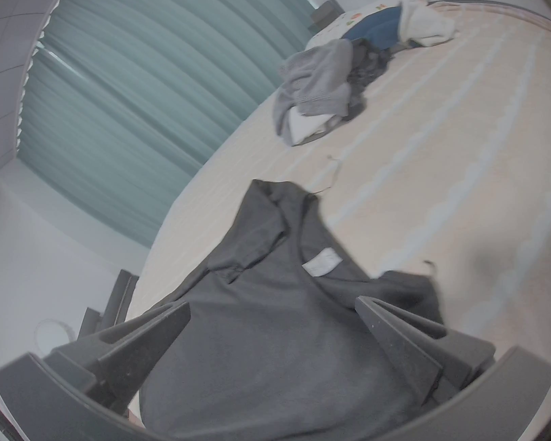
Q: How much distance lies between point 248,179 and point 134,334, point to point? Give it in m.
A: That's roughly 0.409 m.
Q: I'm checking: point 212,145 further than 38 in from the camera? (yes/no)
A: yes
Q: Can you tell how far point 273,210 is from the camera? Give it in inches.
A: 10.5 in from the camera.
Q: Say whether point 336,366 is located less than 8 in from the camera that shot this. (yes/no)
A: yes
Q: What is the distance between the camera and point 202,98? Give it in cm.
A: Around 115.4 cm.
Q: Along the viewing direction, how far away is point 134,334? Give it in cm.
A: Somewhere near 4.8 cm.
